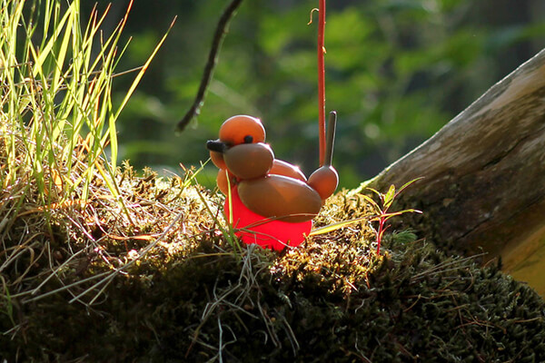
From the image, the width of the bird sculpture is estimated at 138mm.
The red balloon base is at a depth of 890mm.
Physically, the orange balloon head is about 45mm in length.
